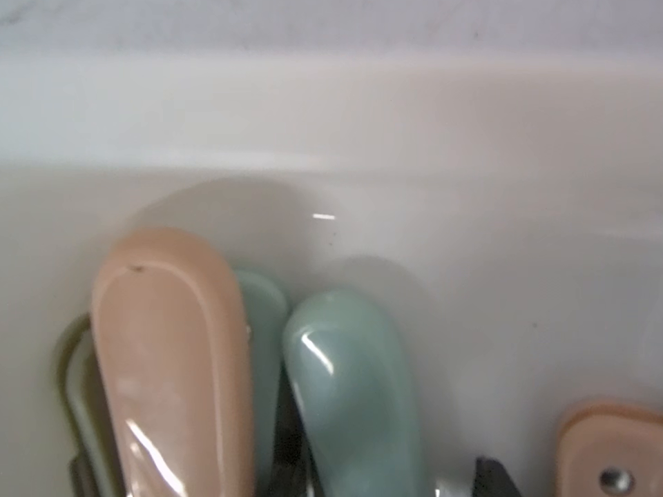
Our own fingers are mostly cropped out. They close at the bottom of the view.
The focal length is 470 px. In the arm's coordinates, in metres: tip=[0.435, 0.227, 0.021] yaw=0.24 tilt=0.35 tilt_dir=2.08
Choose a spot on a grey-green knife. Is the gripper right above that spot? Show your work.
Grey-green knife: at (352, 387)
Where the gripper would land: (392, 492)
Error right in the image ≈ -0.007 m
Error up in the image ≈ 0.024 m
Image right, in the arm's axes = (cos(yaw), sin(yaw)) = (cos(0.24), sin(0.24)) = (0.971, 0.238)
Image up, in the arm's axes = (-sin(yaw), cos(yaw)) = (-0.238, 0.971)
Move = error right · image right + error up · image up = -0.007 · (0.971, 0.238) + 0.024 · (-0.238, 0.971) = (-0.013, 0.022) m
New position = tip + move = (0.435, 0.227) + (-0.013, 0.022) = (0.422, 0.249) m
Distance to move = √((-0.013)² + 0.022²) = 0.026 m
Lined up (within 0.02 m)? 0.026 ≥ 0.02, so no
